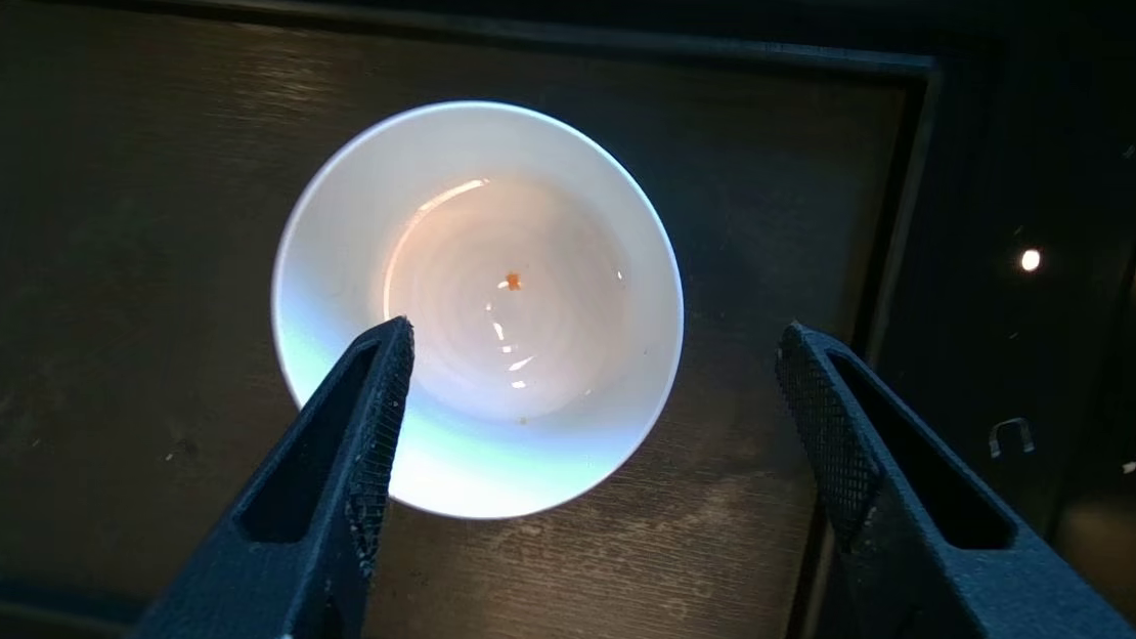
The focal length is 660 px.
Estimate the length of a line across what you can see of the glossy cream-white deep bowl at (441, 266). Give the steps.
Actual size ≈ 13.1 cm
Edges: (331, 158), (631, 453)
Apparent size = √((631 - 331)² + (453 - 158)²) = 421 px
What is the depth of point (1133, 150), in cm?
20.5
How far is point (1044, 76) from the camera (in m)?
0.205
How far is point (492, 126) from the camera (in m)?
0.202
